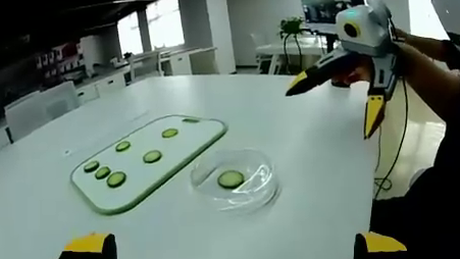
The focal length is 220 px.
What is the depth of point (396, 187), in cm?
114.0
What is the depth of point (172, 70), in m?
2.991
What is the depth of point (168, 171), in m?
0.299
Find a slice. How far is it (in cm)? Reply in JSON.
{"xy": [231, 178], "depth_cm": 26.9}
